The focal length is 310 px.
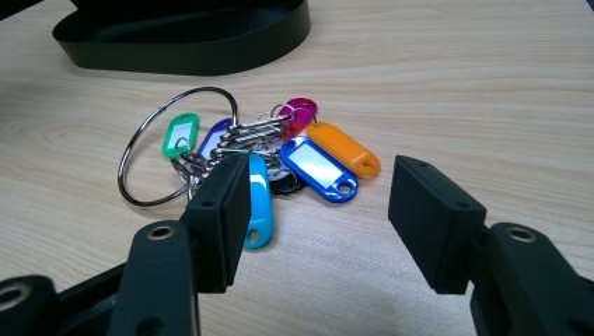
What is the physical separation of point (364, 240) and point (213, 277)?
0.278 ft

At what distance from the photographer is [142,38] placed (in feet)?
1.17

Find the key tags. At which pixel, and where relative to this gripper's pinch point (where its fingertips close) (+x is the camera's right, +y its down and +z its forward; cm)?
[318,164], offset (0.3, -0.8, 5.0)

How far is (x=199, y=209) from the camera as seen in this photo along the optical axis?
0.229 ft

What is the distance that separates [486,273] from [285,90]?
0.634 ft

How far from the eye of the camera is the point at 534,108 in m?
0.18

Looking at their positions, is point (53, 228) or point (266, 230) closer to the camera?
point (266, 230)

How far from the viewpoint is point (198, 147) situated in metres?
0.20

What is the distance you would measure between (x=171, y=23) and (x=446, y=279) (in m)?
0.41

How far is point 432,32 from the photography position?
260 millimetres

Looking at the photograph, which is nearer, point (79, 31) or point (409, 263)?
point (409, 263)

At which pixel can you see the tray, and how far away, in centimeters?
[189, 35], 33.9 centimeters

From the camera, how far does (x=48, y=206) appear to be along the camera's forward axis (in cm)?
18.7

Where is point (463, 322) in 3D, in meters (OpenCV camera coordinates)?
(0.061, 0.057, 0.112)

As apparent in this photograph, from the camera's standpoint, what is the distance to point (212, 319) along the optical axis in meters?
0.13

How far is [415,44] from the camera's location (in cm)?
25.1

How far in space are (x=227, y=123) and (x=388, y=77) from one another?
12.2 centimetres

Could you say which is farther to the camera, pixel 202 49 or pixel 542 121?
pixel 202 49

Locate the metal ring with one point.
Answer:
(126, 158)

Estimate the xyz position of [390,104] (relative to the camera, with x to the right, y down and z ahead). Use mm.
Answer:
(62, -42, 203)
